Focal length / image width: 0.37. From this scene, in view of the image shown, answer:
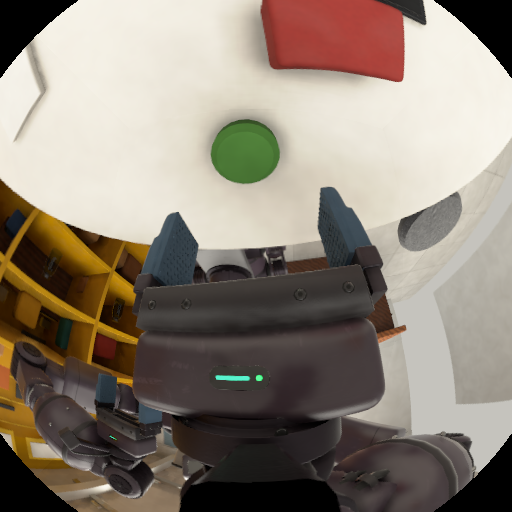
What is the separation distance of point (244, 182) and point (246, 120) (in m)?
0.07

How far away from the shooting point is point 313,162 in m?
0.19

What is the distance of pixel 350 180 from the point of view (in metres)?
0.21

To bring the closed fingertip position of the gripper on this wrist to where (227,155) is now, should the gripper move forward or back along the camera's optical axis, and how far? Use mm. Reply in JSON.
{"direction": "forward", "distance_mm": 34}

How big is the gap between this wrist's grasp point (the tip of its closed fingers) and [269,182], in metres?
0.11

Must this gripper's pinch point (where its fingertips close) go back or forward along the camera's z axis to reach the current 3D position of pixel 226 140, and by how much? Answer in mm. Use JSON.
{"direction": "forward", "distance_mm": 21}

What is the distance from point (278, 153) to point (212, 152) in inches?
2.57

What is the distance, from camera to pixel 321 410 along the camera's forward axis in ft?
0.13

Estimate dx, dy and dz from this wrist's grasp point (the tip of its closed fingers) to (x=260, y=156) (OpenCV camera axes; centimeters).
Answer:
(0.8, -7.0, 3.6)

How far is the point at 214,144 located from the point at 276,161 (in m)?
0.06

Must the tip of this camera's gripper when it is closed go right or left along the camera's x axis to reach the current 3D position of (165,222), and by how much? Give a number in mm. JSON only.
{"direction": "left", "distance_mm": 57}

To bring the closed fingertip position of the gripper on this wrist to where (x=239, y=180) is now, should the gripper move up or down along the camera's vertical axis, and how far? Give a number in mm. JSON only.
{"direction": "up", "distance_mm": 54}

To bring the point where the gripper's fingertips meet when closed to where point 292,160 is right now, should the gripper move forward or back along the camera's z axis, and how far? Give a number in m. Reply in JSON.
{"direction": "forward", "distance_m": 0.063}

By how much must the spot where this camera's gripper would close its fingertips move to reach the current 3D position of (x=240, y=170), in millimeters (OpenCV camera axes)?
(-13, -61, 48)

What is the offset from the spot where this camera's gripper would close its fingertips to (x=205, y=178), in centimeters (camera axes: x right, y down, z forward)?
(-5.8, -6.7, 7.9)

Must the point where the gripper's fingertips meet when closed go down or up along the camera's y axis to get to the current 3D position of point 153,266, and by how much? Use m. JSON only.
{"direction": "down", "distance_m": 0.032}

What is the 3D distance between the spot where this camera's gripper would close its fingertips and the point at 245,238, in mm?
172

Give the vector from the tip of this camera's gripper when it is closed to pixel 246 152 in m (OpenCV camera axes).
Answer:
(-0.006, -0.073, 0.032)

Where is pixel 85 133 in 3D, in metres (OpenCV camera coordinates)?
(-0.207, -0.149, 0.124)

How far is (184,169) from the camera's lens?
0.638 ft
